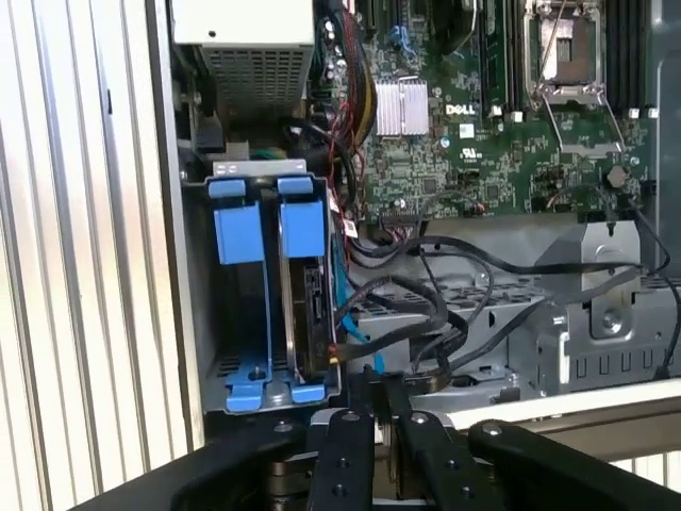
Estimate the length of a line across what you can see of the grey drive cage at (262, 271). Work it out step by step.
Physical size ≈ 12.3 cm
Endpoints: (254, 162), (274, 408)
Size in pixels = √((274 − 254)² + (408 − 162)²) = 247 px
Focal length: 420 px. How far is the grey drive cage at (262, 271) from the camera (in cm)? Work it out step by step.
Distance = focal length × physical size ÷ size in pixels = 420 × 12.3 ÷ 247 = 20.9 cm
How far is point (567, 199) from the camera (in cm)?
38.6
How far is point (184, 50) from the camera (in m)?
0.189
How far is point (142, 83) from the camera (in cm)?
32.9
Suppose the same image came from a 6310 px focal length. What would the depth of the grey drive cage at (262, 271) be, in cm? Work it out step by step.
Distance = focal length × physical size ÷ size in pixels = 6310 × 12.3 ÷ 247 = 314.2 cm
